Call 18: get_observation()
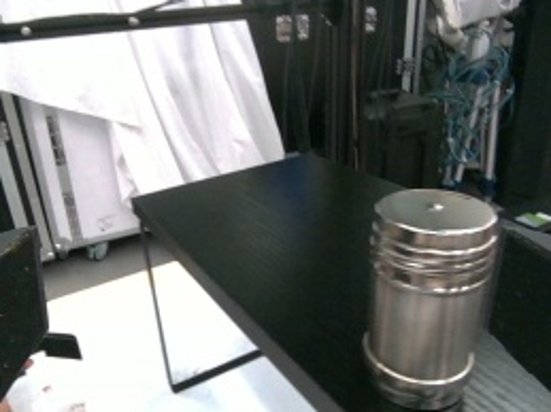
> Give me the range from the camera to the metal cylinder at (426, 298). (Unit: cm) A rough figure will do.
17 cm.
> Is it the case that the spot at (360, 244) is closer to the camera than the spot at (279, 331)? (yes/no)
No.
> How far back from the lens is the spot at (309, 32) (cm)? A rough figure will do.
209 cm.
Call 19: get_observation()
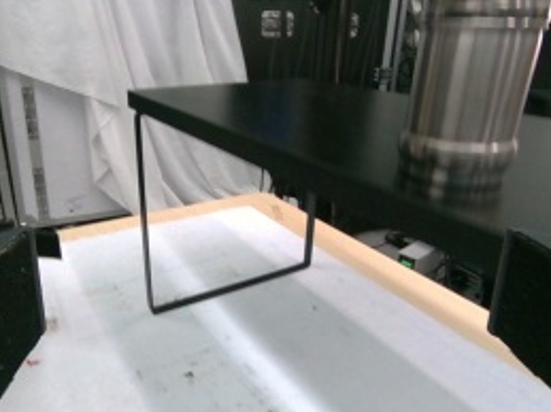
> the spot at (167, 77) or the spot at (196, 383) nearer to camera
The spot at (196, 383).
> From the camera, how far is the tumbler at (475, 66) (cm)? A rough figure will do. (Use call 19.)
16 cm.
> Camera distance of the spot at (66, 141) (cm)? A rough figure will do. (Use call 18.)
179 cm.
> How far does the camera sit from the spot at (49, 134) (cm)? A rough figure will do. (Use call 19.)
177 cm.
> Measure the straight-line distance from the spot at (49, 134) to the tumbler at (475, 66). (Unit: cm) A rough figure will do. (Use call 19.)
189 cm.
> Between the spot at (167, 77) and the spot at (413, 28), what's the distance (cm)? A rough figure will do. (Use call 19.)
152 cm.
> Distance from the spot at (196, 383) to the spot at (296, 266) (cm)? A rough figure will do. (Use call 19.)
22 cm.
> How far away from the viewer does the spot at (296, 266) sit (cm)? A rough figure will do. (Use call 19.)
55 cm.
